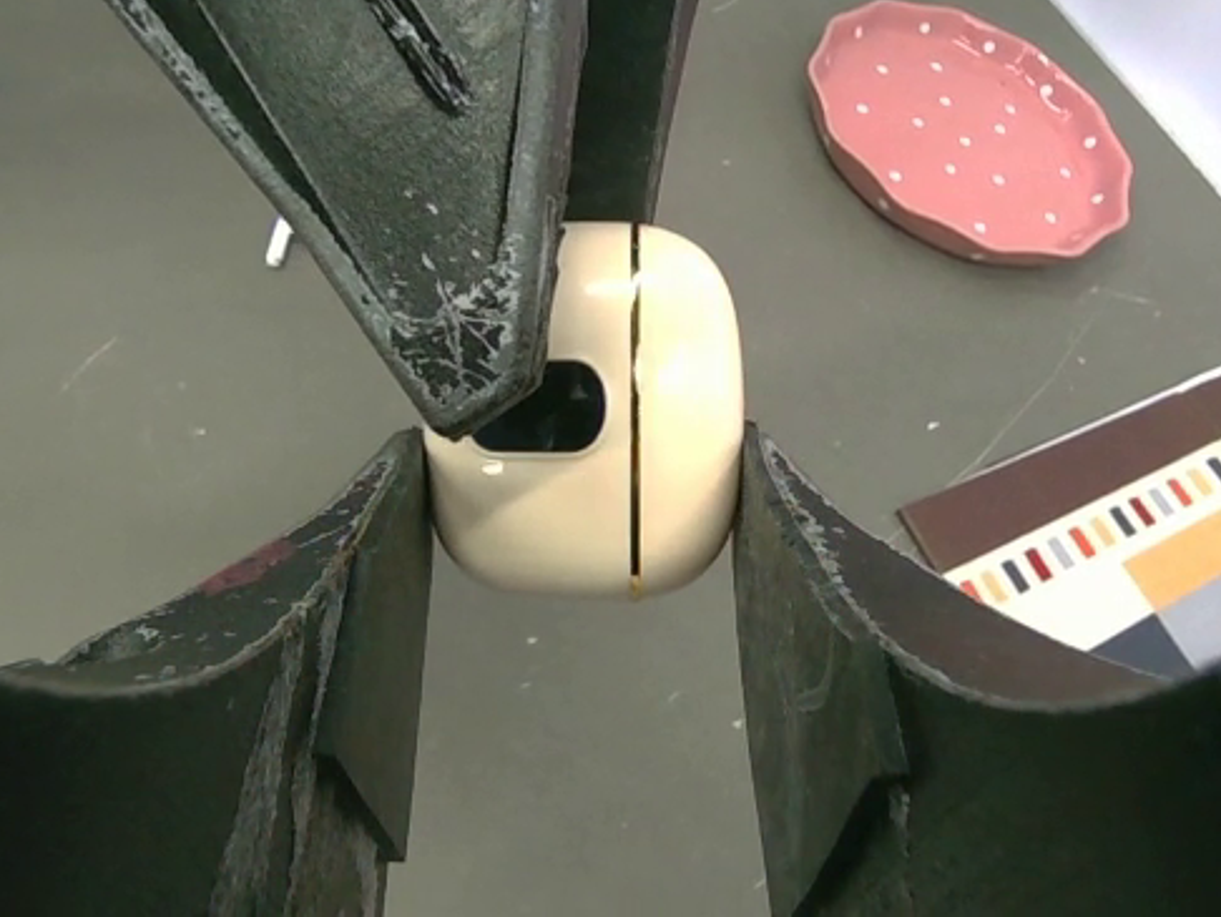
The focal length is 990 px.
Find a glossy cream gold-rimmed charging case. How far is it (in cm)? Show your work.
Location: (626, 513)
Endpoints: (584, 224), (584, 594)
Span in pixels = 594 - 224 = 370 px
True span ≈ 5.1 cm
Distance from the camera = focal length * true span / span in pixels = 990 * 5.1 / 370 = 13.6 cm
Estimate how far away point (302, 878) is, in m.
0.074
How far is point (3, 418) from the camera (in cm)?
34.3
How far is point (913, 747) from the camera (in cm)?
6.1
